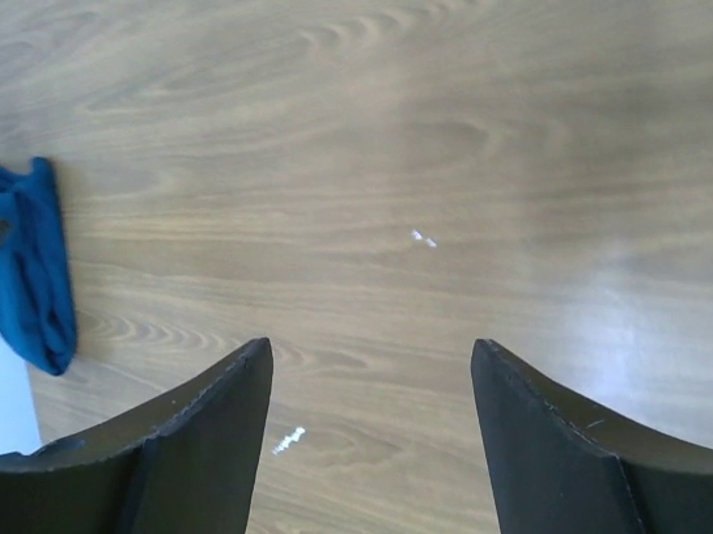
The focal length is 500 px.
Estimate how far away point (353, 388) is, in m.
0.355
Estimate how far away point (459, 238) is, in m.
0.296
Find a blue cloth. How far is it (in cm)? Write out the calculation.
Position in the image: (25, 275)
Endpoints: (3, 167), (30, 362)
Span in pixels = √((30 - 3)² + (362 - 167)²) = 197 px
Physical span ≈ 22.2 cm
Depth = focal length × physical span / span in pixels = 500 × 22.2 / 197 = 56.3 cm
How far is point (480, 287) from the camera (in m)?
0.293
